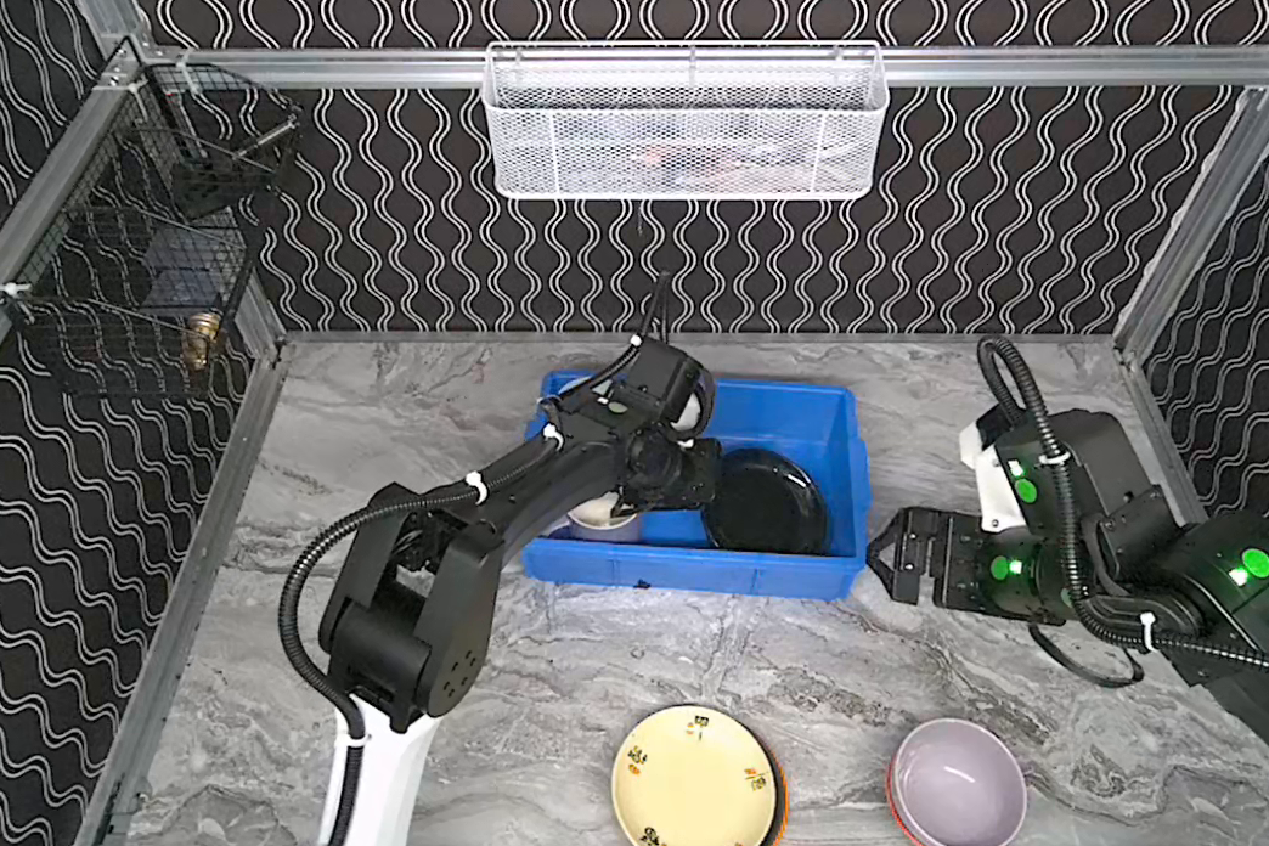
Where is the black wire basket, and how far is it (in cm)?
(136, 280), 95.0 cm
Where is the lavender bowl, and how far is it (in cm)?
(957, 789), 83.1 cm
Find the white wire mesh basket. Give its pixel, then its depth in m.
(795, 134), 0.963 m
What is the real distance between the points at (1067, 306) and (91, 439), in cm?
117.5
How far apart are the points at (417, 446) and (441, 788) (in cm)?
41.9
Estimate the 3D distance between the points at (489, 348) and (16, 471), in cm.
56.6
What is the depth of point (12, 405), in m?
0.780
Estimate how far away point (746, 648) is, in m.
0.946
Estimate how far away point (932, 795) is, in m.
0.808
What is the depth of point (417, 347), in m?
1.221
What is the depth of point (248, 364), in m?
1.249
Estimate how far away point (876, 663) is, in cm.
93.8
